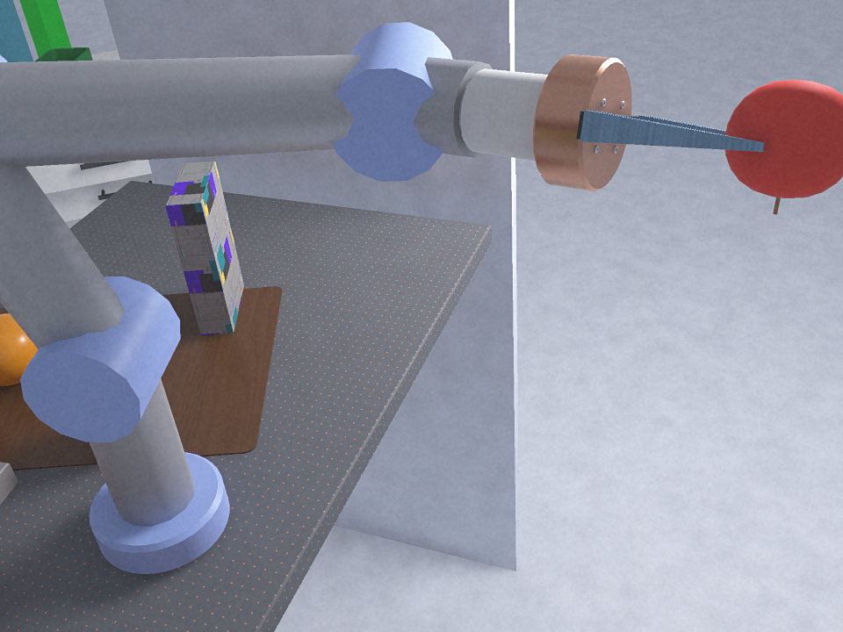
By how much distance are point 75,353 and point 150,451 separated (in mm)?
120

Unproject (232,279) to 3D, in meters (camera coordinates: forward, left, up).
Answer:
(1.002, 0.214, 0.041)

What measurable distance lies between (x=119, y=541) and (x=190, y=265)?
32.1 cm

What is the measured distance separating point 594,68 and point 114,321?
371mm

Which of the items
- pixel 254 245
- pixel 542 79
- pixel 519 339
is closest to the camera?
pixel 542 79

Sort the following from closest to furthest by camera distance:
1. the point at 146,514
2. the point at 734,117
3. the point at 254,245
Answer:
the point at 734,117 → the point at 146,514 → the point at 254,245

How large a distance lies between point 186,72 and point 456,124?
18.1 cm

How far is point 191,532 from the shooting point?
72.0cm

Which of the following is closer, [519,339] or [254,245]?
[254,245]

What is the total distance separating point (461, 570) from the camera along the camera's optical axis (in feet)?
5.436

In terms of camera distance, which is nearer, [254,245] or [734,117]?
[734,117]

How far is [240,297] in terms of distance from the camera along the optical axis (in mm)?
1036

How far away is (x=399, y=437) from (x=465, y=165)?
0.559 metres

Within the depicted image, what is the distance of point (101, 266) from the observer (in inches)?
44.36

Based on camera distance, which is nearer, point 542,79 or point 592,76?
point 592,76

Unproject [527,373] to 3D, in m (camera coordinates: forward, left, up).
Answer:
(2.097, -0.251, -0.136)

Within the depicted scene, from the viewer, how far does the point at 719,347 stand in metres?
2.125

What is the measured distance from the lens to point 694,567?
1625 mm

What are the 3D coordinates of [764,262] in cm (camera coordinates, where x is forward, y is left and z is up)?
(239.6, -92.9, 14.4)

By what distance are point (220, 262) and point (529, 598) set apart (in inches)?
37.47

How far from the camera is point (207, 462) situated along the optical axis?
30.76 inches

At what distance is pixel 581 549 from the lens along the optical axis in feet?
5.494

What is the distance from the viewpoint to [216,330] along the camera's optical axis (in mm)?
984
